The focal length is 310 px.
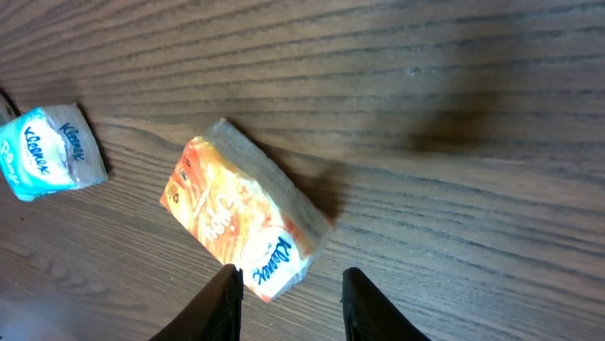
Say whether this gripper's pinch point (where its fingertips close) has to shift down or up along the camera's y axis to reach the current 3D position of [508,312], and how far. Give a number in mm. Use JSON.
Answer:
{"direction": "down", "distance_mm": 22}

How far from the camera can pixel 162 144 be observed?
0.174m

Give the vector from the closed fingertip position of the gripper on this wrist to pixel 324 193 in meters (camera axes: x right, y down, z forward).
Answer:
(0.011, -0.024, 0.045)

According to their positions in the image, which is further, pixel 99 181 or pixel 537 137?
pixel 99 181

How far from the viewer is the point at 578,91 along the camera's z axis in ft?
0.292

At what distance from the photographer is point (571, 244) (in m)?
0.104

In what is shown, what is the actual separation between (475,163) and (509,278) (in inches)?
1.92

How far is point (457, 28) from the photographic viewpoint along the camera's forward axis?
96 millimetres

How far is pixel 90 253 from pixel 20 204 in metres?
0.100

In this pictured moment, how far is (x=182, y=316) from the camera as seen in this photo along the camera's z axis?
0.206 feet

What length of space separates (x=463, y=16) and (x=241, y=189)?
9.8 cm

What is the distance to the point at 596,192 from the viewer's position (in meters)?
0.096

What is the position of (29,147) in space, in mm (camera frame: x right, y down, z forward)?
(-159, -13, 179)

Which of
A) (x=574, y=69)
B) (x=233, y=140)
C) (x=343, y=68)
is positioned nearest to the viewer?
(x=574, y=69)

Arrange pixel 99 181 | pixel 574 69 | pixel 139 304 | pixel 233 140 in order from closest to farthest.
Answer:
pixel 574 69 → pixel 233 140 → pixel 99 181 → pixel 139 304

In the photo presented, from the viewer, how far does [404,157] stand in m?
0.118

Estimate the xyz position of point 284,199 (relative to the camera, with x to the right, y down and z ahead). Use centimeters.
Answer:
(-0.7, 1.3, 12.7)

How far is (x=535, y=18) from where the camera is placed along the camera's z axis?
87 mm

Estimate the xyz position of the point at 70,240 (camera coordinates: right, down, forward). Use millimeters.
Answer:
(-206, 64, 273)

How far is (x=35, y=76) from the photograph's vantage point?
8.11 inches

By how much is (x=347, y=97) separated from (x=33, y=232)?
0.352 metres

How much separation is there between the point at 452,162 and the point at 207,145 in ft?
0.317

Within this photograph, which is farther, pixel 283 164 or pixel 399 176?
pixel 283 164

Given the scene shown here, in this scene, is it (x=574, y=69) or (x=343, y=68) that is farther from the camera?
(x=343, y=68)

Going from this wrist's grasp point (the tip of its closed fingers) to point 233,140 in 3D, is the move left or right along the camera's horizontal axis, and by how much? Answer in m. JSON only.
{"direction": "left", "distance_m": 0.030}

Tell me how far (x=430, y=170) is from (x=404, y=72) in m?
0.038

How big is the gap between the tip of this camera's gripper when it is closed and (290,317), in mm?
99
